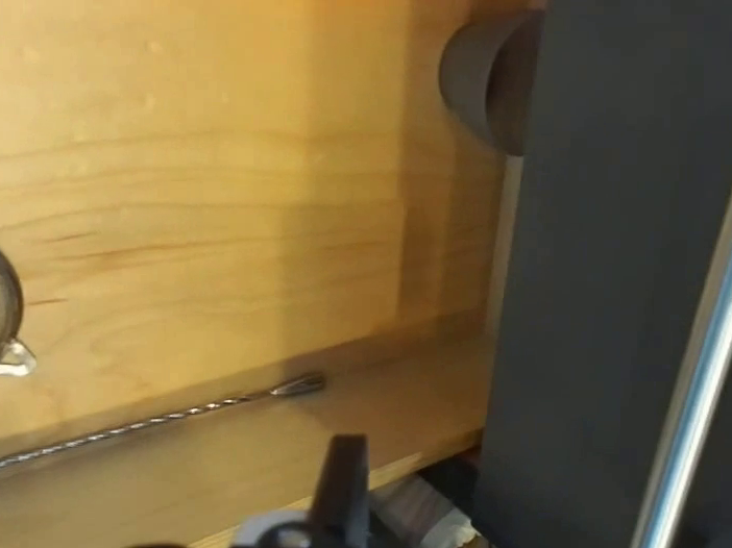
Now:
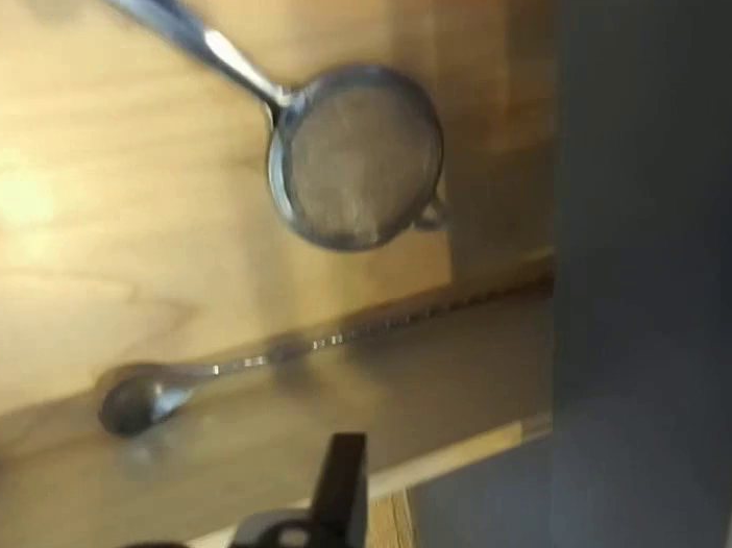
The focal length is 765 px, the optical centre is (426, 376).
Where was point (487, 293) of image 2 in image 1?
[96, 431]
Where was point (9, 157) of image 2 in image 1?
out of view
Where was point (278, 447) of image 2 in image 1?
out of view
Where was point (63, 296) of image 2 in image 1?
out of view
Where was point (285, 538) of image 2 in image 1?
on the gripper
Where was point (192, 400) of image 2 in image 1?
out of view
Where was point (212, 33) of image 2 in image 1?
out of view
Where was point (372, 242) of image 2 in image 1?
out of view
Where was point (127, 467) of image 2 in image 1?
out of view
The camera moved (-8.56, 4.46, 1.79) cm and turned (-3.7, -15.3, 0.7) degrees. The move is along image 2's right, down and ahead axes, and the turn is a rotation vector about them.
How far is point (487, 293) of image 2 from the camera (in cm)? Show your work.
Match in image 1: (96, 431)
Lens distortion: small
With the camera's turn undone = (96, 431) rotated by (3.7, 15.3, -0.7) degrees = (319, 382)
Disparity in x = 319 − 487 = -168 px
Pixels from centre = 319 − 426 = -107 px
Depth = (focal length × move right − pixels from centre × move ahead) ÷ disparity = (765 × (-8.56) − (-107) × 1.79) ÷ (-168) = (-6548.4 − (-191.53)) ÷ (-168) = -6356.87 ÷ (-168) = 37.8 cm
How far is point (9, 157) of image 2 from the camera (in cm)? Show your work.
Match in image 1: out of view, so can't triangulate
Estimated depth ≈ 26.0 cm
